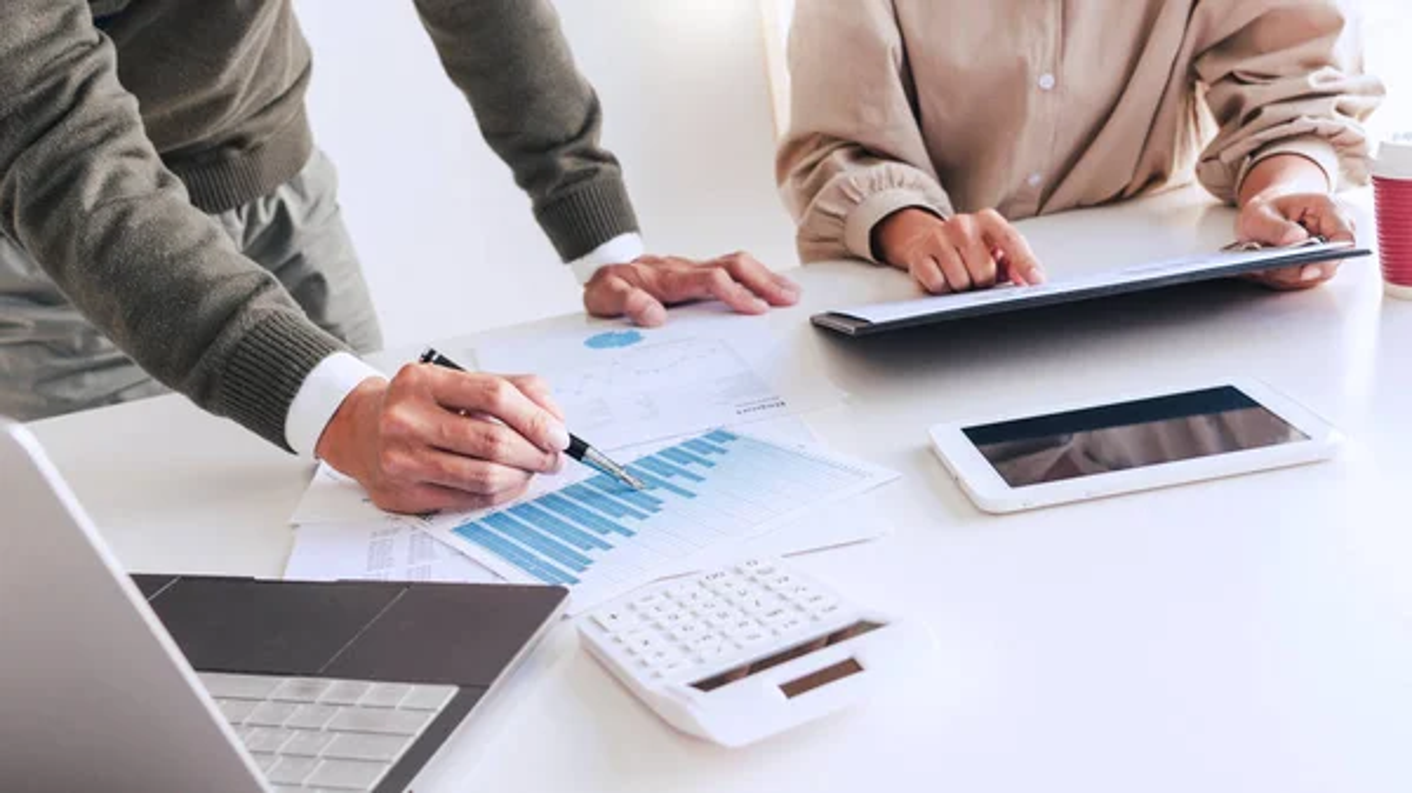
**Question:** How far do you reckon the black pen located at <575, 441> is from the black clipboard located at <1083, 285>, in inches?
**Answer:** approx 11.2in

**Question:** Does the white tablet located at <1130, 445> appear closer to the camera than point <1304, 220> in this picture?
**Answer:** Yep

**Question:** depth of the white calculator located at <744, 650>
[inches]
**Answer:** About 32.8in from the camera.

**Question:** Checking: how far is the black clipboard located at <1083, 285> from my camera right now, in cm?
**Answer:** 108.1cm.

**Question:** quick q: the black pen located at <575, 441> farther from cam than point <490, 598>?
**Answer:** Yep

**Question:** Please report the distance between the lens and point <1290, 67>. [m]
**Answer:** Roughly 1.364m.

